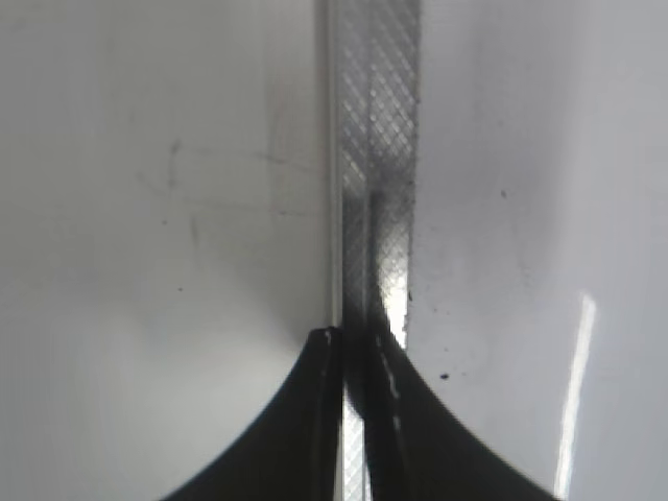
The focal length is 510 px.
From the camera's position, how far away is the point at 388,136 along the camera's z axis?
111mm

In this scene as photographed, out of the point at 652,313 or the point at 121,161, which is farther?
the point at 652,313

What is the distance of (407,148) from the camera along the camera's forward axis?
4.42 inches

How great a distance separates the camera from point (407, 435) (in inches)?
3.00

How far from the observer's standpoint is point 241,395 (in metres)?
0.128

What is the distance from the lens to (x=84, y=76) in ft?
0.328

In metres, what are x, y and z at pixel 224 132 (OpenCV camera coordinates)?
(-0.023, -0.021, 0.107)

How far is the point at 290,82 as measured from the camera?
10.5cm

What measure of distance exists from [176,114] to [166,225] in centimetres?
2.4

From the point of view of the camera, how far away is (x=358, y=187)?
0.112 m

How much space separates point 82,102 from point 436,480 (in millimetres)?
91

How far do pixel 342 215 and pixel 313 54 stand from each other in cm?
3.4

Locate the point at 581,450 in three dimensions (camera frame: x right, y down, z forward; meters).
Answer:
(0.071, 0.062, 0.148)

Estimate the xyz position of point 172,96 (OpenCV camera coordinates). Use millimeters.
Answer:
(-32, -27, 103)

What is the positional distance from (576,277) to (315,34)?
0.280 ft

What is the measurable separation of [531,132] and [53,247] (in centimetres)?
10.6

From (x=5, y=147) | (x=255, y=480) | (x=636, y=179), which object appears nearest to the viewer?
(x=255, y=480)

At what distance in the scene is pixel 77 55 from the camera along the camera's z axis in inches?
3.88

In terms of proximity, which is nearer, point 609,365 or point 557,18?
point 557,18

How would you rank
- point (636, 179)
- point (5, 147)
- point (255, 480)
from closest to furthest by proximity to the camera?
point (255, 480) < point (5, 147) < point (636, 179)

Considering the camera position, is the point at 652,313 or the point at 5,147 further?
the point at 652,313

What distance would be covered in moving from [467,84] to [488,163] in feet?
0.060

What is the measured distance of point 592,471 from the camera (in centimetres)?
15.1
